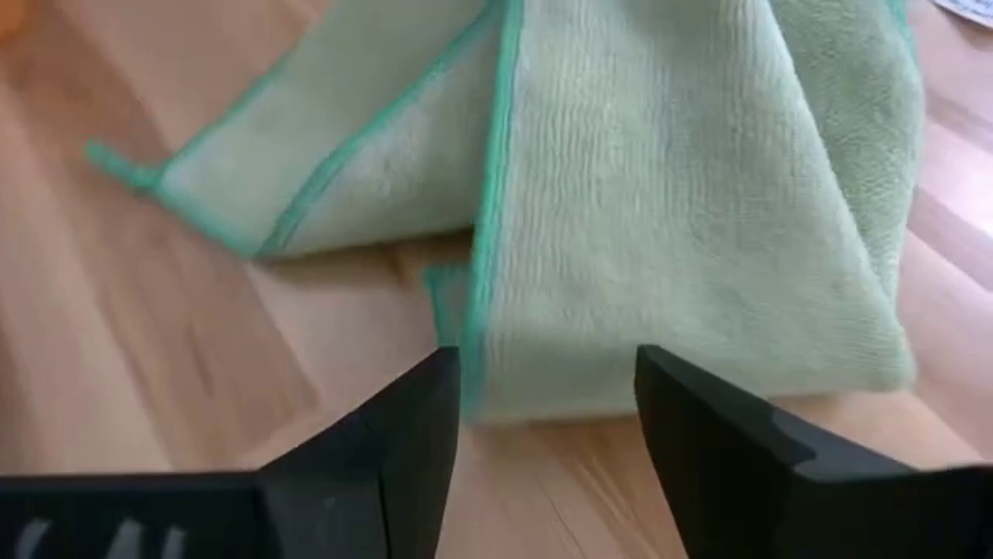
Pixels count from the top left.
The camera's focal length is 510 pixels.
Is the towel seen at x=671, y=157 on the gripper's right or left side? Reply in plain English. Relative to the end effector, the towel seen at x=671, y=157 falls on the right.
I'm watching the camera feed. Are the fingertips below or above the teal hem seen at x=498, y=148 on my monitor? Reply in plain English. In the photo, the fingertips are below the teal hem seen at x=498, y=148.
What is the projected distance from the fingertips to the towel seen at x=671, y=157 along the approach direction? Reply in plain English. Counting only the direction the gripper points, the towel seen at x=671, y=157 is ahead of the jaw tips by 4.0 cm.
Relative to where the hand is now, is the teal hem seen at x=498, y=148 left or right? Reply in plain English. The teal hem seen at x=498, y=148 is positioned to the gripper's left.
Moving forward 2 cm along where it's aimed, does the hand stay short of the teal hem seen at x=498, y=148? Yep
